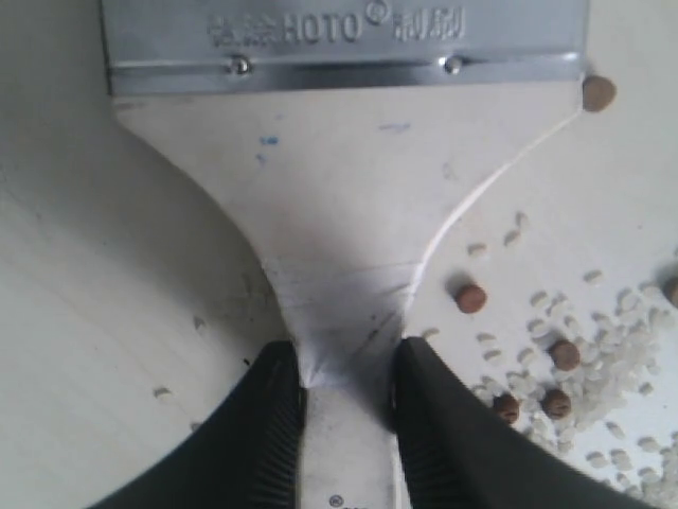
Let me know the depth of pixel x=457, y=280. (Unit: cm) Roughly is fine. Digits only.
13
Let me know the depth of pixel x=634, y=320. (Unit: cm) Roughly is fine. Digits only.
13
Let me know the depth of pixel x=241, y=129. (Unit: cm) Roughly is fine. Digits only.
9
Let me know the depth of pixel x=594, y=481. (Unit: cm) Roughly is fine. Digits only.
7
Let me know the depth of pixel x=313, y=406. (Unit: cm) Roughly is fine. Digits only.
11
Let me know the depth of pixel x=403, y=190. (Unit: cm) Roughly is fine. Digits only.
10
